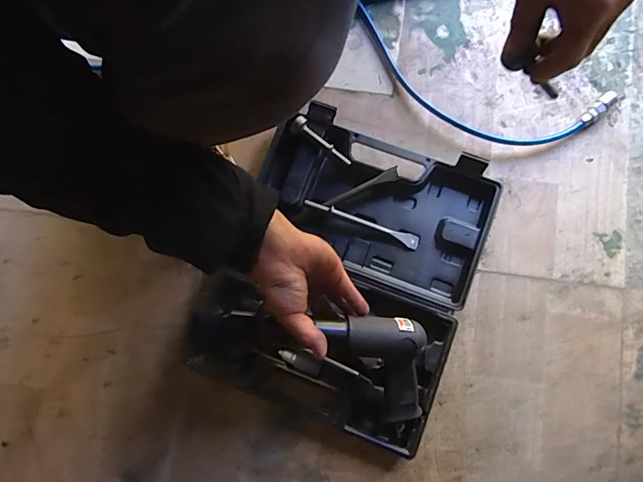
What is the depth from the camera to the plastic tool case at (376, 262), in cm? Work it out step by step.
Edges: (470, 154), (371, 443)
True span across the line of sight ~ 42.9 cm
Span in pixels = sqrt((470 - 371)**2 + (443 - 154)**2) = 305 px
Focal length ~ 410 px
Depth = focal length * true span / span in pixels = 410 * 42.9 / 305 = 57.7 cm
